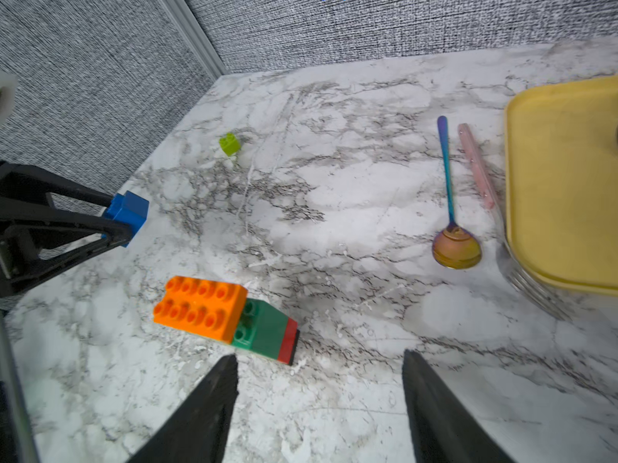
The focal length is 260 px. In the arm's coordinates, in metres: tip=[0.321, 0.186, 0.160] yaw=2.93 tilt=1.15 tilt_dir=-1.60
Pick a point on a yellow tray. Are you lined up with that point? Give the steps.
Yellow tray: at (603, 234)
Where the gripper would land if it went straight down: (388, 408)
Error right in the picture ≈ 0.191 m
Error up in the picture ≈ 0.107 m
Picture right, in the arm's axes = (cos(yaw), sin(yaw)) = (cos(2.93), sin(2.93)) = (-0.978, 0.210)
Picture up, in the arm's axes = (-sin(yaw), cos(yaw)) = (-0.210, -0.978)
Move = error right · picture right + error up · picture up = 0.191 · (-0.978, 0.210) + 0.107 · (-0.210, -0.978) = (-0.209, -0.065) m
Goal = tip + move = (0.321, 0.186) + (-0.209, -0.065) = (0.112, 0.121) m
Distance to move = √((-0.209)² + (-0.065)²) = 0.219 m
Lined up (within 0.02 m)? 0.219 ≥ 0.02, so no
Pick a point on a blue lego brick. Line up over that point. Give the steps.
Blue lego brick: at (127, 209)
Where the gripper would land if it went straight down: (388, 408)
Error right in the picture ≈ -0.175 m
Error up in the picture ≈ 0.123 m
Picture right, in the arm's axes = (cos(yaw), sin(yaw)) = (cos(2.93), sin(2.93)) = (-0.978, 0.210)
Picture up, in the arm's axes = (-sin(yaw), cos(yaw)) = (-0.210, -0.978)
Move = error right · picture right + error up · picture up = -0.175 · (-0.978, 0.210) + 0.123 · (-0.210, -0.978) = (0.145, -0.157) m
Goal = tip + move = (0.321, 0.186) + (0.145, -0.157) = (0.466, 0.029) m
Distance to move = √(0.145² + (-0.157)²) = 0.214 m
Lined up to begin with (within 0.02 m)? 0.214 ≥ 0.02, so no
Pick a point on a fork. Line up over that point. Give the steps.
Fork: at (523, 282)
Where the gripper would land if it went straight down: (388, 408)
Error right in the picture ≈ 0.122 m
Error up in the picture ≈ 0.076 m
Picture right, in the arm's axes = (cos(yaw), sin(yaw)) = (cos(2.93), sin(2.93)) = (-0.978, 0.210)
Picture up, in the arm's axes = (-sin(yaw), cos(yaw)) = (-0.210, -0.978)
Move = error right · picture right + error up · picture up = 0.122 · (-0.978, 0.210) + 0.076 · (-0.210, -0.978) = (-0.135, -0.049) m
Goal = tip + move = (0.321, 0.186) + (-0.135, -0.049) = (0.186, 0.137) m
Distance to move = √((-0.135)² + (-0.049)²) = 0.144 m
Lined up to begin with (within 0.02 m)? 0.144 ≥ 0.02, so no
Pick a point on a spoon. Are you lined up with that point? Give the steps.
Spoon: at (456, 249)
Where the gripper would land if it went straight down: (388, 408)
Error right in the picture ≈ 0.081 m
Error up in the picture ≈ 0.108 m
Picture right, in the arm's axes = (cos(yaw), sin(yaw)) = (cos(2.93), sin(2.93)) = (-0.978, 0.210)
Picture up, in the arm's axes = (-sin(yaw), cos(yaw)) = (-0.210, -0.978)
Move = error right · picture right + error up · picture up = 0.081 · (-0.978, 0.210) + 0.108 · (-0.210, -0.978) = (-0.102, -0.089) m
Goal = tip + move = (0.321, 0.186) + (-0.102, -0.089) = (0.219, 0.097) m
Distance to move = √((-0.102)² + (-0.089)²) = 0.135 m
Lined up (within 0.02 m)? 0.135 ≥ 0.02, so no
